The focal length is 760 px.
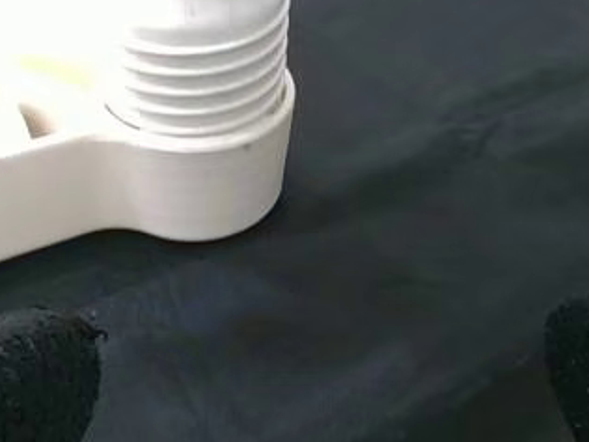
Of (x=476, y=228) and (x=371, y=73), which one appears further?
(x=371, y=73)

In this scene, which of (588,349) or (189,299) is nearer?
(588,349)

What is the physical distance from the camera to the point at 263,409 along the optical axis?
207 millimetres

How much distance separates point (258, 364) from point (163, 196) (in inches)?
2.27

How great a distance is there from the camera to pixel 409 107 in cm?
32.8

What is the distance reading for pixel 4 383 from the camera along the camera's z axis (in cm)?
7.5

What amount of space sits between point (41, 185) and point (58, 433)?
139mm

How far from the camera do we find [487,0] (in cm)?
41.3

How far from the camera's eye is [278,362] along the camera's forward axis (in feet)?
0.720

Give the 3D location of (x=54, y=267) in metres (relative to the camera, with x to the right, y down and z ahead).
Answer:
(-0.075, 0.015, 0.235)

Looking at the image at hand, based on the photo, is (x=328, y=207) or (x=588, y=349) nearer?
(x=588, y=349)

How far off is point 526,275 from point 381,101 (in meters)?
0.109

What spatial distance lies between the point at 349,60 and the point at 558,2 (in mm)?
140

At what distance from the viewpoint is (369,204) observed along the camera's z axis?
277 millimetres

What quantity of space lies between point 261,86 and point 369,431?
0.101 meters

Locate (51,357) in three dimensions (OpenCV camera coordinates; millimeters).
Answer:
(-28, 16, 87)

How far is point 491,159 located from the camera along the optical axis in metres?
0.305

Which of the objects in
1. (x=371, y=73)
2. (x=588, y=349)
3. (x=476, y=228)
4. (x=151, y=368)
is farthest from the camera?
(x=371, y=73)

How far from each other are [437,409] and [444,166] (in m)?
0.111

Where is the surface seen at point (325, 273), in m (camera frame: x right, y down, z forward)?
(0.010, 0.017, 0.248)

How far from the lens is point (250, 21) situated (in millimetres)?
201

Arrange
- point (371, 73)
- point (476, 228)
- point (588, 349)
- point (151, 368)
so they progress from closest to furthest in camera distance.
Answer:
point (588, 349) → point (151, 368) → point (476, 228) → point (371, 73)

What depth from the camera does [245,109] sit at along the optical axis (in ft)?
0.708
